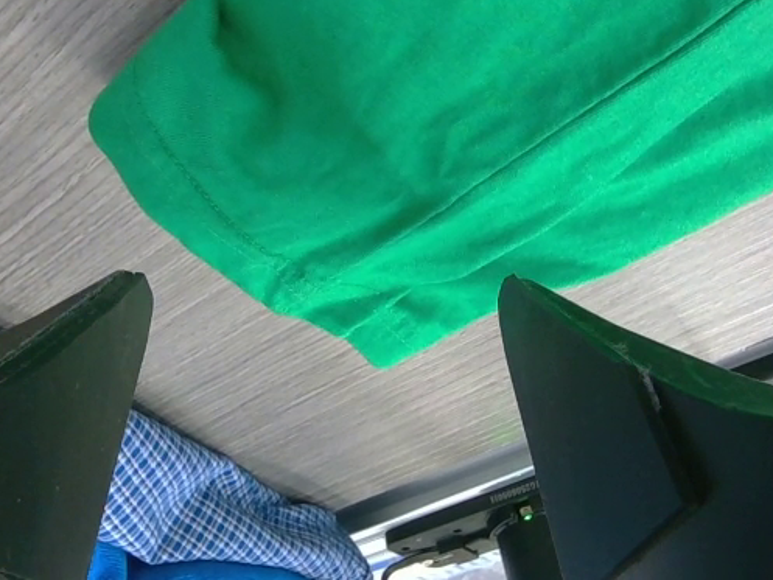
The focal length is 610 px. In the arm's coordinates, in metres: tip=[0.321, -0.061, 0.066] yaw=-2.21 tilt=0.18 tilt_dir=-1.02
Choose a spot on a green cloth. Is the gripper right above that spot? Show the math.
Green cloth: at (524, 55)
Where the gripper would land: (318, 224)
Offset right in the image ≈ 0.048 m
Offset up in the image ≈ 0.047 m
Image right, in the arm's axes = (cos(yaw), sin(yaw)) = (cos(-2.21), sin(-2.21)) = (-0.597, -0.803)
Image up, in the arm's axes = (-sin(yaw), cos(yaw)) = (0.803, -0.597)
Move = offset right × image right + offset up × image up = 0.048 × (-0.597, -0.803) + 0.047 × (0.803, -0.597) = (0.009, -0.067) m
Target = tip + move = (0.321, -0.061) + (0.009, -0.067) = (0.330, -0.128) m
Distance to move = √(0.009² + (-0.067)²) = 0.068 m
Lined up (within 0.02 m)? 0.068 ≥ 0.02, so no
